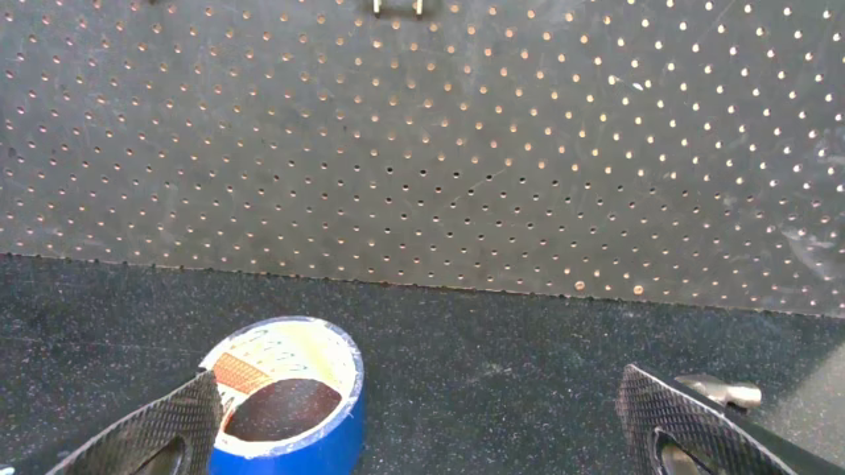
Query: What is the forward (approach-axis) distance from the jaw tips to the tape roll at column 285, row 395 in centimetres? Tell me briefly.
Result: Close to 12.1 centimetres.
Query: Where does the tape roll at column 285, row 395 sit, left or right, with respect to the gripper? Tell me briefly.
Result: Looks like left.
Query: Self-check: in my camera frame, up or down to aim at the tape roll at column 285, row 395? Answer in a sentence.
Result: The answer is down.
